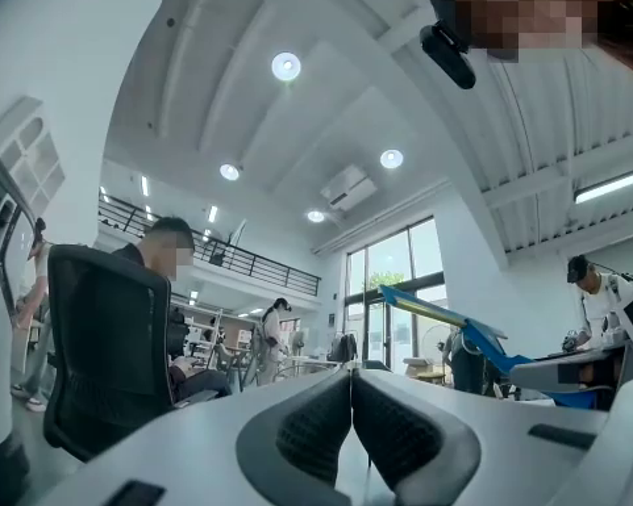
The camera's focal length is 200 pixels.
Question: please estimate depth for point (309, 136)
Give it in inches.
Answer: Around 184.6 inches.

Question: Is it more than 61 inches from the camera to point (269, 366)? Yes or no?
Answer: yes

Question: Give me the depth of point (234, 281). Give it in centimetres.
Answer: It's roughly 616.4 centimetres from the lens.

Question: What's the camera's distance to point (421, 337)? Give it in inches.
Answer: Roughly 165.5 inches.

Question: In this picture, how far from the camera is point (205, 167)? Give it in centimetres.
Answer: Estimated at 582.0 centimetres.

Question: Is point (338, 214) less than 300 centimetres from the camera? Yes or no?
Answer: no

